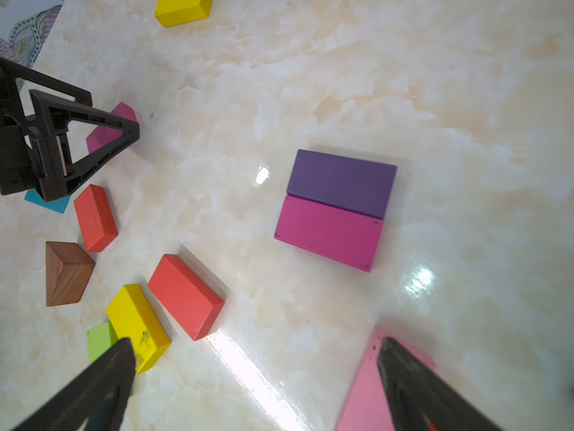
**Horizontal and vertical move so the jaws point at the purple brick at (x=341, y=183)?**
right 2.0 inches; up 1.4 inches

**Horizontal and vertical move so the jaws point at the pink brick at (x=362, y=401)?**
right 2.2 inches; down 2.0 inches

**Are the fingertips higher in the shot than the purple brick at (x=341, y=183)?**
no

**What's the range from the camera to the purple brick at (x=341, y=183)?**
6.0 inches

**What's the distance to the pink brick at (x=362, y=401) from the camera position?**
5.1 inches

